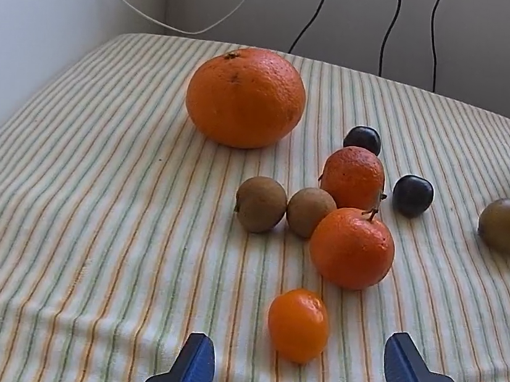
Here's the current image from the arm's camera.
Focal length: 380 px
Width of the smallest orange fruit please.
23 mm

Farther one, the striped cloth or the biggest orange?
The biggest orange

